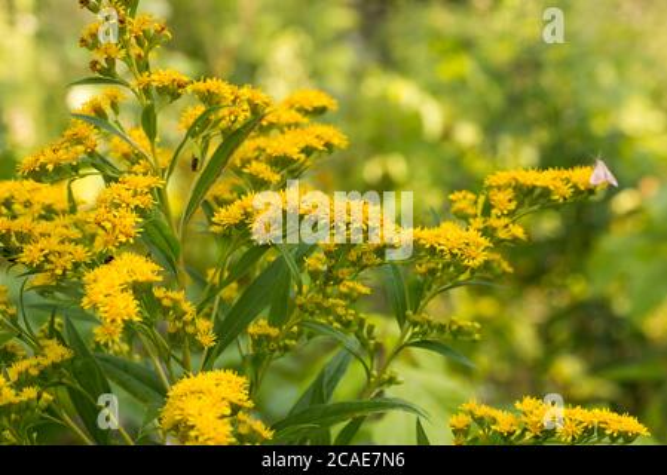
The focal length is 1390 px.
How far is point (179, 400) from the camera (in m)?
0.437
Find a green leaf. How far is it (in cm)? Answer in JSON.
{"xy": [345, 411], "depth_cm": 47.3}
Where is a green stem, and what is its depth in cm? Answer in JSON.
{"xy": [385, 365], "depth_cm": 53.2}
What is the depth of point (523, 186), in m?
0.538
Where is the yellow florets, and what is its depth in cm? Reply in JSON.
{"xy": [542, 425], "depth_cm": 47.6}
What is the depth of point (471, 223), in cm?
53.4
